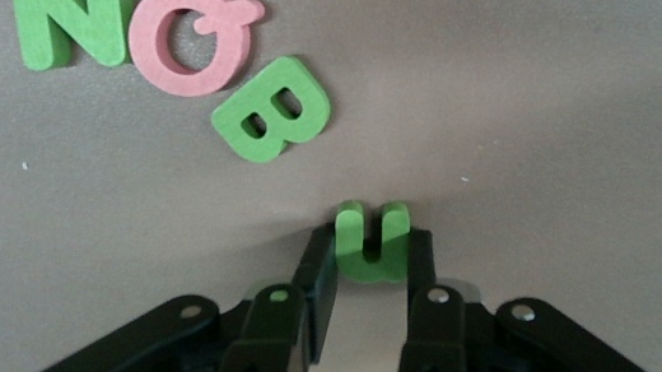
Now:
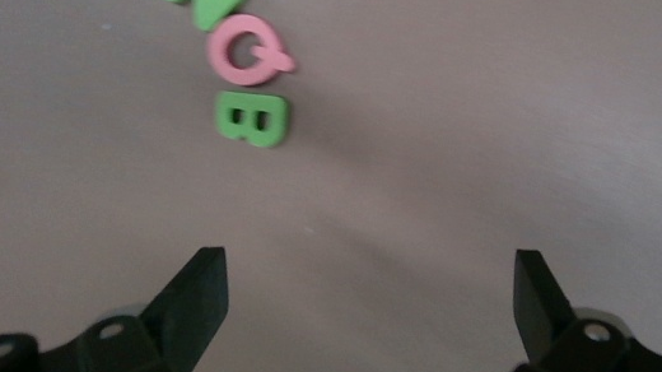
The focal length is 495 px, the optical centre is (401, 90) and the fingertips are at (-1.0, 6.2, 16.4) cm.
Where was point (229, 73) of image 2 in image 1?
[198, 82]
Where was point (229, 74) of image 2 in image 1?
[199, 84]
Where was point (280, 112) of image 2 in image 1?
[299, 72]
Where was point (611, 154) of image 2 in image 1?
out of view
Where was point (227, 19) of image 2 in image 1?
[133, 20]
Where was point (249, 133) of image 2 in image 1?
[289, 131]
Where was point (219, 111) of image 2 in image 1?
[233, 137]
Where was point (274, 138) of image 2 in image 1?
[324, 107]
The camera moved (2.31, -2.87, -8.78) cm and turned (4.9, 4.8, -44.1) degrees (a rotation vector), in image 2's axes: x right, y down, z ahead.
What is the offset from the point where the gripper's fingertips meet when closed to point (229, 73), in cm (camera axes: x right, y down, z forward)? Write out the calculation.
Same point in image 1: (198, 82)
Lens distortion: small
With the camera's turn undone = (198, 82) rotated by (-4.9, -4.8, 44.1) degrees = (204, -37)
Disparity in y = -37 - 73 = -110 px
Pixels from centre = -37 - 90 = -127 px
Depth = (focal length × move down - pixels from centre × move ahead) / disparity = (495 × (-2.87) - (-127) × (-8.78)) / (-110) = (-1420.65 - 1115.06) / (-110) = -2535.71 / (-110) = 23.1 cm
Right of the camera = (x - centre x) × depth / focal length = (229 - 401) × 23.1 / 495 = -8.0 cm
Down from the camera = (y - centre y) × depth / focal length = (73 - 90) × 23.1 / 495 = -0.8 cm
From the fingertips = (right, down, depth) - fingertips = (-8.0, -0.8, 23.1) - (-1.0, 6.2, 16.4) = (-7.0, -7.0, 6.7) cm
Between the fingers? no
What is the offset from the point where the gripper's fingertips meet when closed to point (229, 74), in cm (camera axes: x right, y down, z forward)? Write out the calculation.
Same point in image 1: (199, 84)
Lens distortion: small
With the camera's turn undone = (199, 84) rotated by (-4.9, -4.8, 44.1) degrees = (203, -35)
Disparity in y = -35 - 74 = -109 px
Pixels from centre = -35 - 90 = -125 px
Depth = (focal length × move down - pixels from centre × move ahead) / disparity = (495 × (-2.87) - (-125) × (-8.78)) / (-109) = (-1420.65 - 1097.5) / (-109) = -2518.15 / (-109) = 23.1 cm
Right of the camera = (x - centre x) × depth / focal length = (229 - 401) × 23.1 / 495 = -8.0 cm
Down from the camera = (y - centre y) × depth / focal length = (74 - 90) × 23.1 / 495 = -0.7 cm
From the fingertips = (right, down, depth) - fingertips = (-8.0, -0.7, 23.1) - (-1.0, 6.2, 16.4) = (-7.0, -6.9, 6.7) cm
Between the fingers? no
